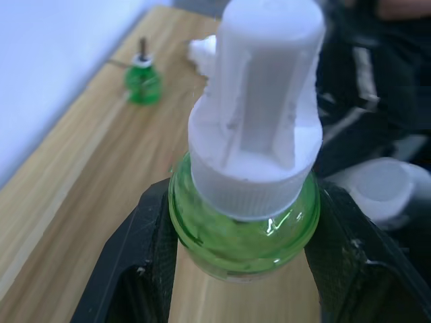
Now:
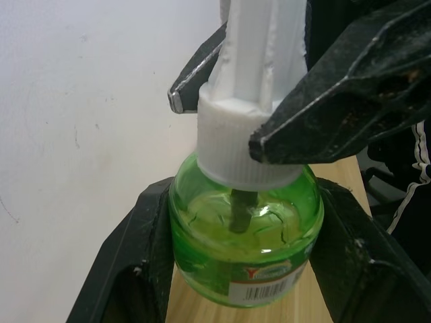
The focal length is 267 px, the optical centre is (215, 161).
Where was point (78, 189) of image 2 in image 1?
out of view
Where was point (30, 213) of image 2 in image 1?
out of view
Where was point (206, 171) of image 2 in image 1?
moved
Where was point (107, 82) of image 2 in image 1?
out of view
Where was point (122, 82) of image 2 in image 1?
out of view
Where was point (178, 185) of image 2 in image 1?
moved
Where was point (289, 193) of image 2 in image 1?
moved
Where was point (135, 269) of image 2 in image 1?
on the gripper
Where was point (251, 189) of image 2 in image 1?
moved
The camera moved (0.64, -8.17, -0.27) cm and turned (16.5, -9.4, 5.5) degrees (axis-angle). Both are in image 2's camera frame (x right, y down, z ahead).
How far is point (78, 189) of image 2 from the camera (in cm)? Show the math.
Match in image 1: out of view, so can't triangulate
Depth by eye ~ 24.4 cm
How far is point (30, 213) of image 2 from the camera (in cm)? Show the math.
Match in image 1: out of view, so can't triangulate
Depth by eye ~ 19.7 cm
